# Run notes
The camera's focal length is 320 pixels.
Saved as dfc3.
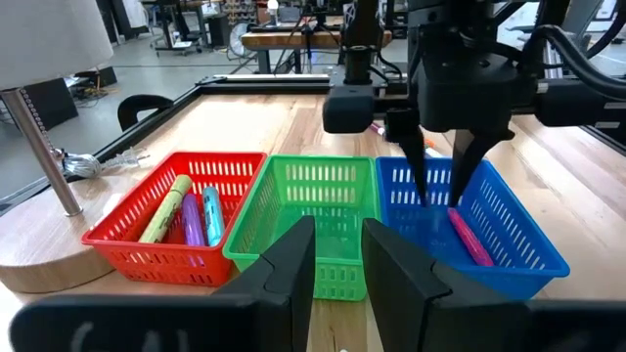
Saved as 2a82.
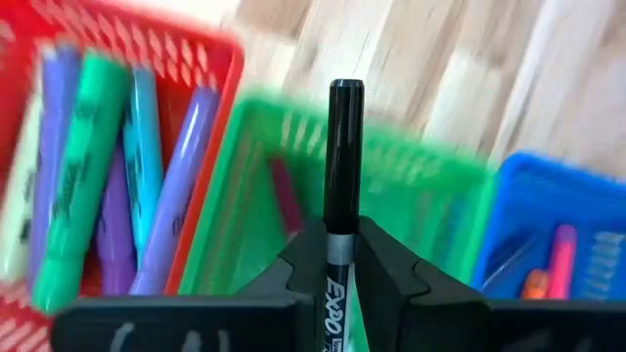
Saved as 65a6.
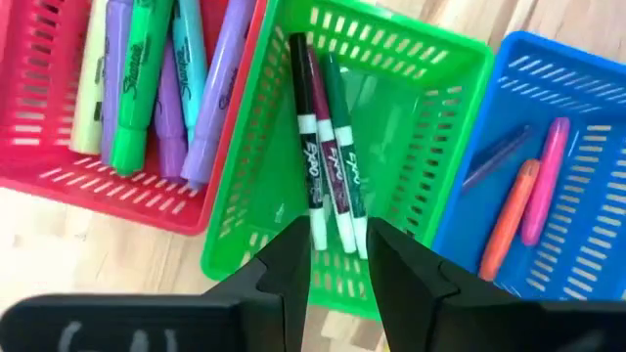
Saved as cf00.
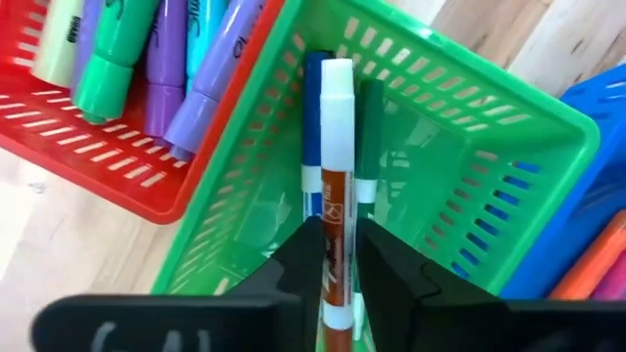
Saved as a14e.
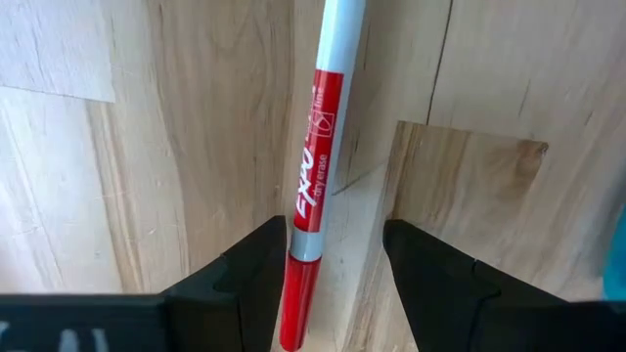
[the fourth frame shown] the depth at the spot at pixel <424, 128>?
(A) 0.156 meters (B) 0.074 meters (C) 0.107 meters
(A)
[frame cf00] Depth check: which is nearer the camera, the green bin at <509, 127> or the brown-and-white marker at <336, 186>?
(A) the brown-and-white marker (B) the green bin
(A)
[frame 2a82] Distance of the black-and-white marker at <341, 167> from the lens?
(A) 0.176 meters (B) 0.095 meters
(B)
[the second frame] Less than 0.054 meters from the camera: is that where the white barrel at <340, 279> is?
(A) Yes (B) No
(B)
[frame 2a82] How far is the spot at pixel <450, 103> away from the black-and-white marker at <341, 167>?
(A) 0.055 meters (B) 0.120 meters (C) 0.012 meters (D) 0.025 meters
(B)
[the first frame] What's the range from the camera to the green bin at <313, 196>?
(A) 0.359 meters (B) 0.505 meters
(A)
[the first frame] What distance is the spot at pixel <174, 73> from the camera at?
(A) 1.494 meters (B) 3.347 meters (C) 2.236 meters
(B)
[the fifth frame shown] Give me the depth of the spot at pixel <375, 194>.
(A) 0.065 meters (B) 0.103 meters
(B)
